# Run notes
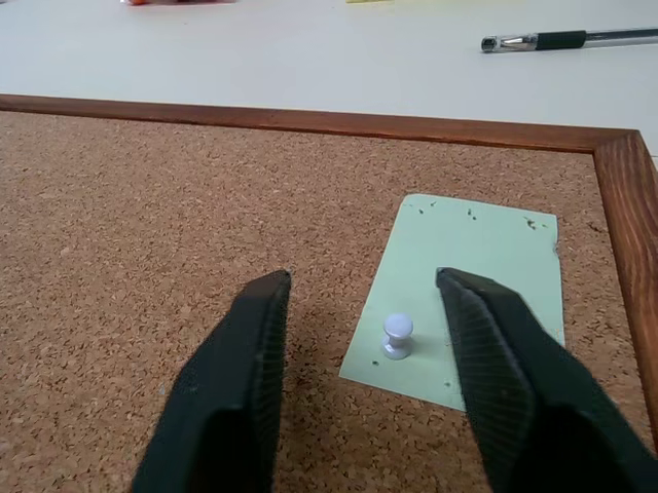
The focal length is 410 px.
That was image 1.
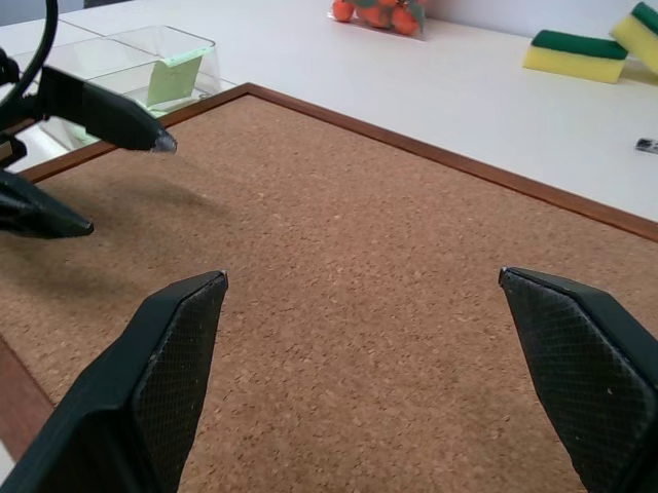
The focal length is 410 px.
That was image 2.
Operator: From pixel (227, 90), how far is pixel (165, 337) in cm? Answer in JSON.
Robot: {"value_cm": 36.4}
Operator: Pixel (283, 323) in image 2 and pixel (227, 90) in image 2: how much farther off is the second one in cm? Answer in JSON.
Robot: {"value_cm": 20.3}
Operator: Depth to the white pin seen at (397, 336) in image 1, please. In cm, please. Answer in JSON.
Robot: {"value_cm": 9.2}
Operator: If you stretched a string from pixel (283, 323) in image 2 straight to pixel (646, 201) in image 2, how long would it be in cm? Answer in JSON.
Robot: {"value_cm": 26.7}
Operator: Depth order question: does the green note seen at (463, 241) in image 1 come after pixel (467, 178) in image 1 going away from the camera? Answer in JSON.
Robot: {"value": false}
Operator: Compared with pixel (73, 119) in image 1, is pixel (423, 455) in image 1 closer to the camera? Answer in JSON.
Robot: {"value": true}
